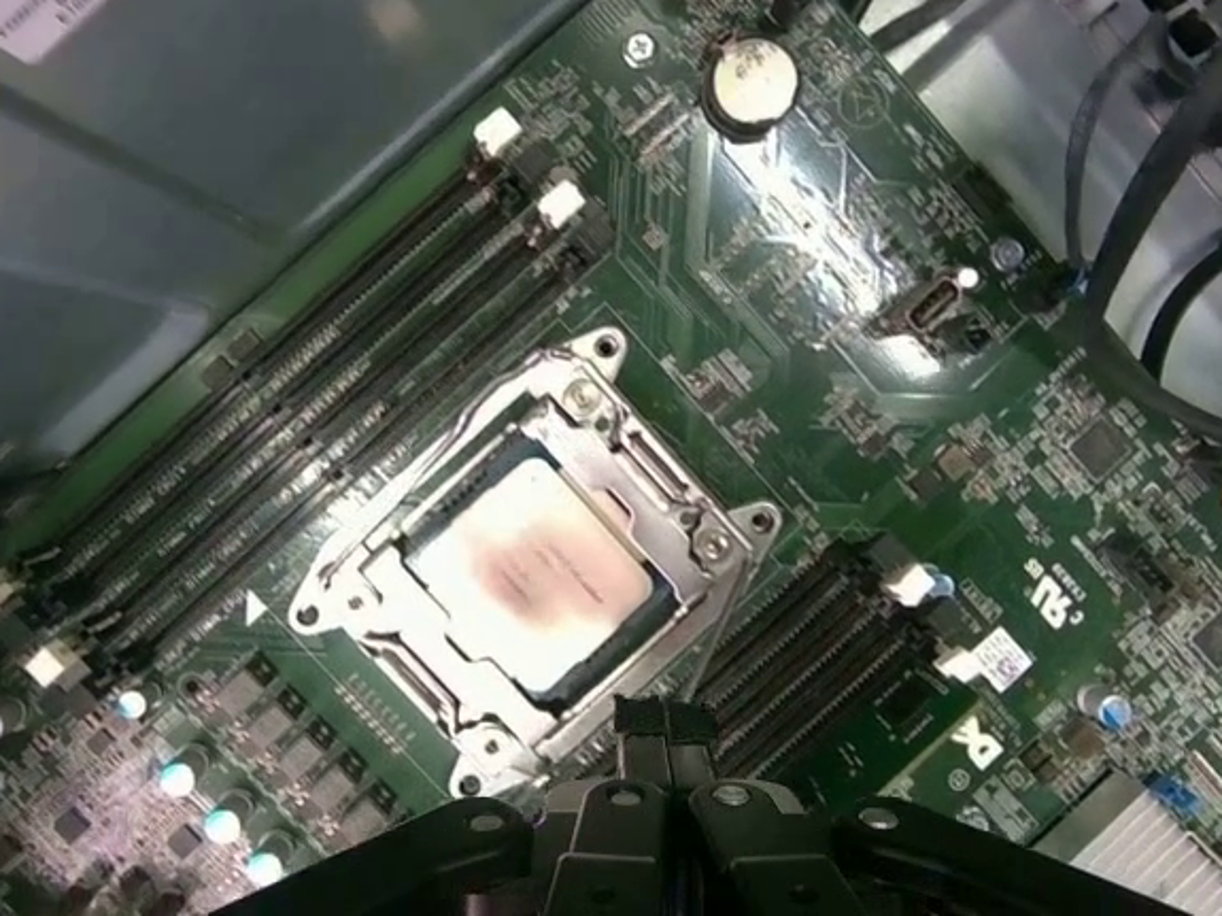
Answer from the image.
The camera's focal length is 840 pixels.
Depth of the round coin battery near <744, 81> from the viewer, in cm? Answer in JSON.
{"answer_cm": 19.5}
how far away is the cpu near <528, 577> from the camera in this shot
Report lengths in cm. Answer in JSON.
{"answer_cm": 19.4}
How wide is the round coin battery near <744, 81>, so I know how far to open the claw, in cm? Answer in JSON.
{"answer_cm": 2.3}
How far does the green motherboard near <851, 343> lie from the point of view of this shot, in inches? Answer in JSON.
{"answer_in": 8.0}
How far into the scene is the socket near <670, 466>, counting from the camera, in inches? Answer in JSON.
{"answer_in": 7.8}
